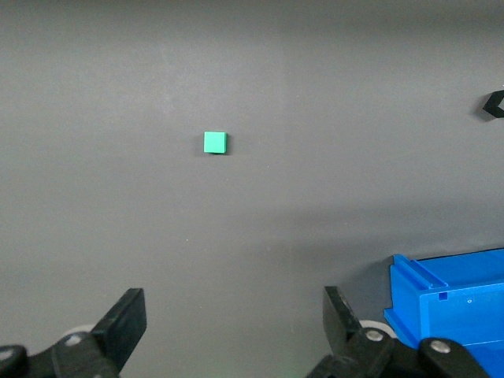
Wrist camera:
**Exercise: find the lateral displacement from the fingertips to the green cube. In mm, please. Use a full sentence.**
Measured left/right from the fingertips, the green cube sits 59 mm left.

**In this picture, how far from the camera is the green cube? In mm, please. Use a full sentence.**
Relative to the camera, the green cube sits at a depth of 530 mm.

